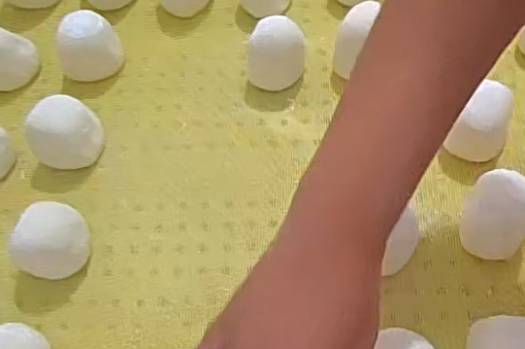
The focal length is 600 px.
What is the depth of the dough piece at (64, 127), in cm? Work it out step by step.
Opposite edges: (25, 132), (104, 132)
Physical span ≈ 7.0 cm
Span in pixels = 104 − 25 = 79 px
Distance from the camera = focal length × physical span / span in pixels = 600 × 7.0 / 79 = 53.2 cm
